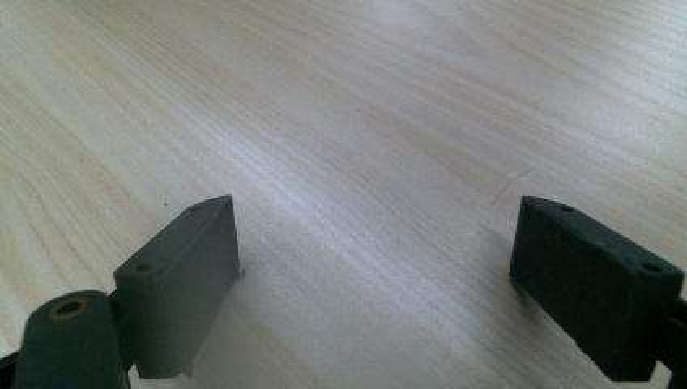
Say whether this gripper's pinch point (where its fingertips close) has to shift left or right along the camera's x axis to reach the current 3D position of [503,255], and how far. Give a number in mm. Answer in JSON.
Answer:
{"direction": "right", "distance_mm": 39}

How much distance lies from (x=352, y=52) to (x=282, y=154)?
0.188 feet

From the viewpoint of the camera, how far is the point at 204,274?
0.07m

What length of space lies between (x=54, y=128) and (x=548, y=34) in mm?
203

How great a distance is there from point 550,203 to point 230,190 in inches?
3.62

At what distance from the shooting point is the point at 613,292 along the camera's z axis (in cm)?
6.1

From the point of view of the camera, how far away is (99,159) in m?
0.12

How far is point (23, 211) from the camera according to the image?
11.3 centimetres

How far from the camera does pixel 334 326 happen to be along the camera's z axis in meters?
0.10

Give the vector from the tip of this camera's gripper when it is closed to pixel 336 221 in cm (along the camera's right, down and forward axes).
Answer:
(-1.1, 0.2, -0.1)

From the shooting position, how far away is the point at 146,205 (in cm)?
11.4

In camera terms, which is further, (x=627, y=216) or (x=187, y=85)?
(x=187, y=85)

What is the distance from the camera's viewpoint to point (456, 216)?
0.366 ft

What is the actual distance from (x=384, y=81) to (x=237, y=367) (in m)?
0.11

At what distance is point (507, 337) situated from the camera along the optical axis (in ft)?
0.31

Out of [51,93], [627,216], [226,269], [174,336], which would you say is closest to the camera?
[174,336]

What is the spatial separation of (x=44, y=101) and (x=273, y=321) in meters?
0.13

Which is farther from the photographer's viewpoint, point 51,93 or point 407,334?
point 51,93

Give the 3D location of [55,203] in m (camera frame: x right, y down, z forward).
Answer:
(-0.094, 0.003, 0.114)

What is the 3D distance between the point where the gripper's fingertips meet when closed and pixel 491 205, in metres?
0.04

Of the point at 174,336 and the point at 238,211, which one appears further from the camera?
the point at 238,211

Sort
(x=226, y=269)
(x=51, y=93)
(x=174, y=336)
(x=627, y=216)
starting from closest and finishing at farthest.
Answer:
(x=174, y=336) < (x=226, y=269) < (x=627, y=216) < (x=51, y=93)

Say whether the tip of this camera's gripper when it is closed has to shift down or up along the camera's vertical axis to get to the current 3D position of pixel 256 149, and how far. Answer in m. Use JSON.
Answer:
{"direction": "up", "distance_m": 0.022}

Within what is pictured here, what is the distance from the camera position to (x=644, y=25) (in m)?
0.16

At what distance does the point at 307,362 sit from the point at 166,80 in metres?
0.12

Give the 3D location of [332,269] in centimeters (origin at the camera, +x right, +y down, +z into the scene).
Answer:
(-0.3, 2.2, 10.3)

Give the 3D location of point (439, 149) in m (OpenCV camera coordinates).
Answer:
(0.034, -0.015, 0.124)
